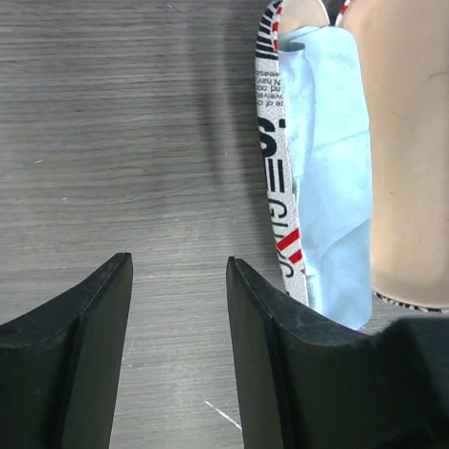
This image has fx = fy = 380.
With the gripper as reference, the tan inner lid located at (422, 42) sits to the right.
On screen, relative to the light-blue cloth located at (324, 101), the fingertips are lower.
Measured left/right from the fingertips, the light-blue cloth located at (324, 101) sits 6.5 cm to the right.
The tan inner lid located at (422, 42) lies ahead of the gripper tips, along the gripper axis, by 6.7 cm.
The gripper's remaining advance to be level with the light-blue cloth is 6.6 cm.
